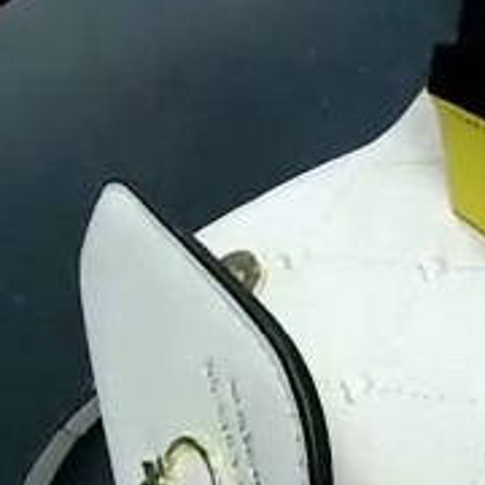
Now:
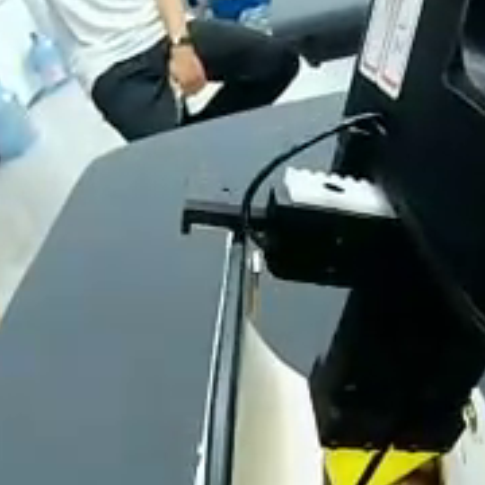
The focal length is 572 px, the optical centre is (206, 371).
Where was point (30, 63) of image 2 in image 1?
out of view
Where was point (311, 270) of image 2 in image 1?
moved
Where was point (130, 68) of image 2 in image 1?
out of view
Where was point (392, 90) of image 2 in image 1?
moved
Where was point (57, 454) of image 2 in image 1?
out of view
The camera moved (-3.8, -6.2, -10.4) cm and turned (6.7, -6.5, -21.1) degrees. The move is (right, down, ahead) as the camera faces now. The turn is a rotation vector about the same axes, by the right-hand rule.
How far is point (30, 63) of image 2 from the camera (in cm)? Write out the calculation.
In image 1: out of view, so can't triangulate
Estimated depth ≈ 373.6 cm
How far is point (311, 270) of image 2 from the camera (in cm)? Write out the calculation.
In image 1: it moved, so can't triangulate
Estimated depth ≈ 11.4 cm
